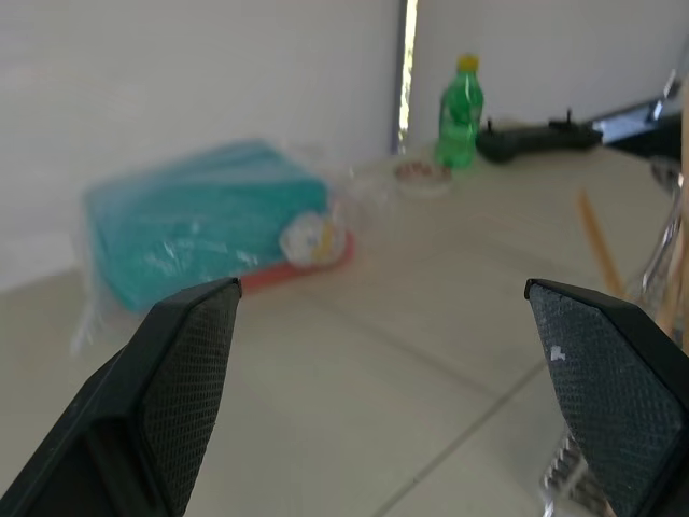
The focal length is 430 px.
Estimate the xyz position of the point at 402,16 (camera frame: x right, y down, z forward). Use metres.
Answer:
(0.119, -0.499, 0.856)

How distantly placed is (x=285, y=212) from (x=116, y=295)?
16.5 cm

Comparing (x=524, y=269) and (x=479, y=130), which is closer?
(x=524, y=269)

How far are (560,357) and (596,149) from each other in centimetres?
78.2

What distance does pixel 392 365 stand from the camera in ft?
1.142

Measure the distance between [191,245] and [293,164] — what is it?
0.159 m

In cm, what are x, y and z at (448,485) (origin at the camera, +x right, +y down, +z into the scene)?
(6.7, 14.4, 27.0)

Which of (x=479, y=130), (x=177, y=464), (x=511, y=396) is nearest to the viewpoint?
(x=177, y=464)

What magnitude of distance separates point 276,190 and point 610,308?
35.9 centimetres

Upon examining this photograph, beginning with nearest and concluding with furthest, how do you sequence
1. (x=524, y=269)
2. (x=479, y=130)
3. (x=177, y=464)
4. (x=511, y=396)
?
1. (x=177, y=464)
2. (x=511, y=396)
3. (x=524, y=269)
4. (x=479, y=130)

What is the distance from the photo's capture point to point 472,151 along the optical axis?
656 mm

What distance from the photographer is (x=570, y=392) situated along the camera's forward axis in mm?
85

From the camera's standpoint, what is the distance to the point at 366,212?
521mm

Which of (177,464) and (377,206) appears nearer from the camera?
(177,464)

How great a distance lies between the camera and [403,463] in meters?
0.282

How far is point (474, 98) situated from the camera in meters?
0.608

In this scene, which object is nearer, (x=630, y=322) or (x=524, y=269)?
(x=630, y=322)

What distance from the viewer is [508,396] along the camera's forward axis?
321mm

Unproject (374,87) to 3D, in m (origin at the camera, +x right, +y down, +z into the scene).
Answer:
(0.065, -0.368, 0.897)

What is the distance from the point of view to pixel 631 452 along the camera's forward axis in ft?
0.219

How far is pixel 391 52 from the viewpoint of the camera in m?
0.884

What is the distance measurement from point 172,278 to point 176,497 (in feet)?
1.055

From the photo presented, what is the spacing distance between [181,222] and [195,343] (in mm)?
321
